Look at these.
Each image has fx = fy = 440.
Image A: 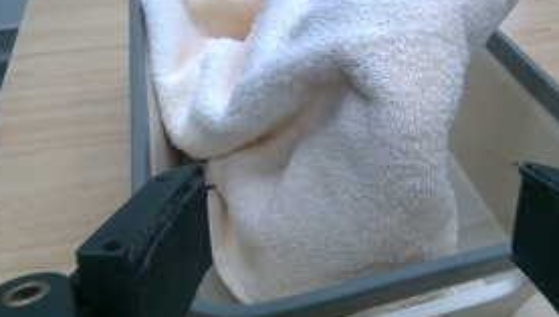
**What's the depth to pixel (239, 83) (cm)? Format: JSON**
{"result_cm": 19.0}

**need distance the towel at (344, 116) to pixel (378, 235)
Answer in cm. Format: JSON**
{"result_cm": 4.5}

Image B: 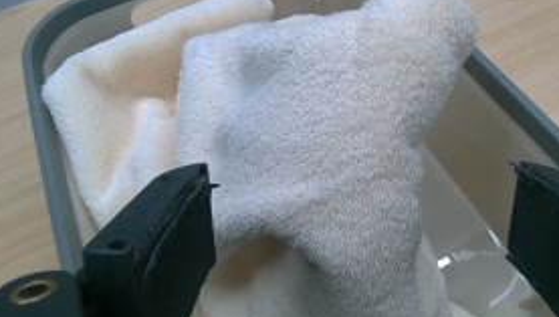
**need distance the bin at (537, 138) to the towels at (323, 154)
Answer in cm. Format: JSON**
{"result_cm": 11.0}

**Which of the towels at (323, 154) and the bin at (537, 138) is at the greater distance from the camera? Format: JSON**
{"result": "bin"}

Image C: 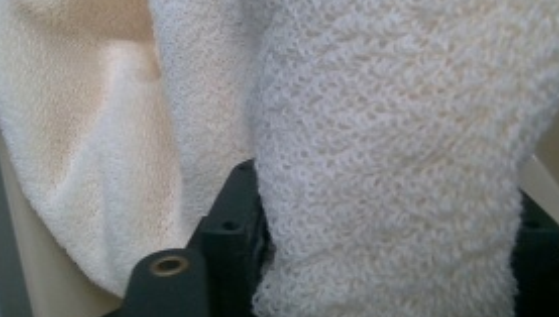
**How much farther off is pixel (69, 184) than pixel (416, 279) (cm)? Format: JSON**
{"result_cm": 7.7}

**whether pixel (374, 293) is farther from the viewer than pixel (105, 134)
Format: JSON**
{"result": false}

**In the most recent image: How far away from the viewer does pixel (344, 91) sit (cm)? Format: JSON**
{"result_cm": 7.3}

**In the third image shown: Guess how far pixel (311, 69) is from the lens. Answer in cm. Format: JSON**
{"result_cm": 7.6}

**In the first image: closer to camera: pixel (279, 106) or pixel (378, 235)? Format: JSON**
{"result": "pixel (378, 235)"}

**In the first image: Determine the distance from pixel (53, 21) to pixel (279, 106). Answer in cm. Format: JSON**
{"result_cm": 32.7}

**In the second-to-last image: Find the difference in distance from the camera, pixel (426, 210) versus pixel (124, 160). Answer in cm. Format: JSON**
{"result_cm": 3.3}

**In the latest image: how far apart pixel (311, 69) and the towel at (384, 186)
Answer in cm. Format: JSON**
{"result_cm": 2.4}

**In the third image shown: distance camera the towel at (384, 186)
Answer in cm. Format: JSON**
{"result_cm": 7.1}

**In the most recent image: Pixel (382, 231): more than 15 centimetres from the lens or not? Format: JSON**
{"result": false}

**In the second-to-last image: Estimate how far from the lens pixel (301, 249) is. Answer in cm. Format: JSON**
{"result_cm": 12.2}

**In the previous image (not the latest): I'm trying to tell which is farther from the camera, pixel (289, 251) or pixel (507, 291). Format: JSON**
{"result": "pixel (507, 291)"}

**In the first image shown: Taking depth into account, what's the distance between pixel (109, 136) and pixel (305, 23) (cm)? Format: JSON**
{"result_cm": 18.4}

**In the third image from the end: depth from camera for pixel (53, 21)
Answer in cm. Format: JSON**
{"result_cm": 41.4}

